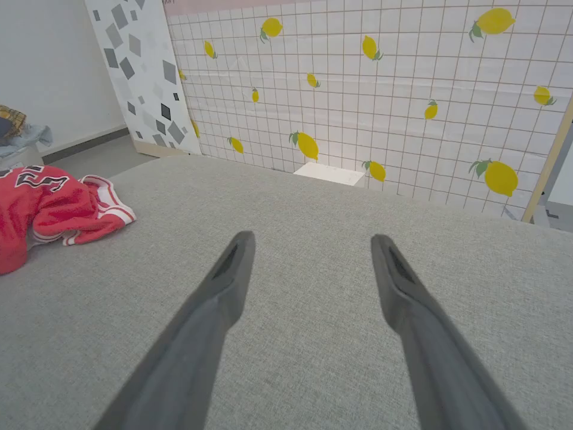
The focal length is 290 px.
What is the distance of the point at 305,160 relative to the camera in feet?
3.468

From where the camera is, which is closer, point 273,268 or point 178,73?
point 273,268

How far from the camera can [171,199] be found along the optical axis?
1.422 feet

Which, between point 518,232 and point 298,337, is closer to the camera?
point 298,337

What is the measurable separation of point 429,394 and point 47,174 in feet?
1.570

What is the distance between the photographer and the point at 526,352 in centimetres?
19.5

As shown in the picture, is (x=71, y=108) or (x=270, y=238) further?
(x=71, y=108)

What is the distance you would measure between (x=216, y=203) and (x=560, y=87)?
74.5 centimetres

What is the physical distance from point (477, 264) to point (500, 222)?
0.103 m

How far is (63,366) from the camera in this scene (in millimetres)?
235

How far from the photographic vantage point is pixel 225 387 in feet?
0.666

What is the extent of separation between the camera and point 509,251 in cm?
28.5

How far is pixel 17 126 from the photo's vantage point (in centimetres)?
116.9

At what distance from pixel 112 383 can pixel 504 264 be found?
34.9 centimetres

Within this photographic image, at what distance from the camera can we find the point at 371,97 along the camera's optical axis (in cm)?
81.4

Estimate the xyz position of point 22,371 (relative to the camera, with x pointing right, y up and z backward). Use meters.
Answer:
(-0.211, -0.125, -0.237)

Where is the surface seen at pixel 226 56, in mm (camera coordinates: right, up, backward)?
(-203, 546, -1018)

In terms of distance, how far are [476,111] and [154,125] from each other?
1360mm

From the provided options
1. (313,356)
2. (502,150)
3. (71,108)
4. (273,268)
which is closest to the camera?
(313,356)

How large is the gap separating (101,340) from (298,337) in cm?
16.3

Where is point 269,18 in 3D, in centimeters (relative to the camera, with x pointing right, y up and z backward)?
(-4.8, 58.2, -86.6)

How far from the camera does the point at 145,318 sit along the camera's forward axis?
0.260 meters

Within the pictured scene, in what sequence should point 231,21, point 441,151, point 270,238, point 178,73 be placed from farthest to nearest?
point 178,73
point 231,21
point 441,151
point 270,238
